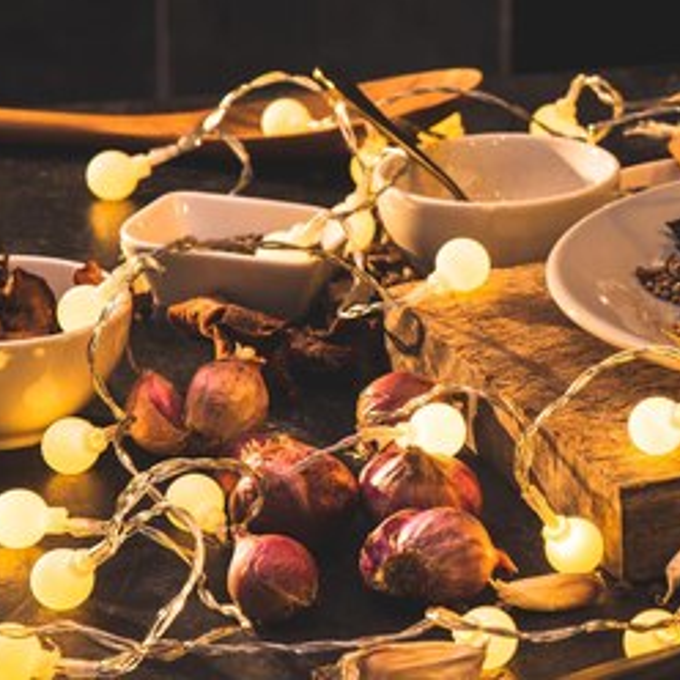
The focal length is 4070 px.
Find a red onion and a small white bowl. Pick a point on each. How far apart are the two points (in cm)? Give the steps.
Red onion: at (431, 555), depth ≈ 120.2 cm
Small white bowl: at (500, 196), depth ≈ 146.3 cm
Gap across the image ≈ 10.6 cm
Depth gap = 146.3 − 120.2 = 26.1 cm
Distance = √(gap across the image² + depth gap²) = √(10.6² + 26.1²) = 28.2 cm
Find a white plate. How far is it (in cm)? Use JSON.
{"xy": [645, 319], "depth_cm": 132.9}
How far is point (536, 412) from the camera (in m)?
1.266
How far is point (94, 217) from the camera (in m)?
1.519
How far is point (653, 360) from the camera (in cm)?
128.2
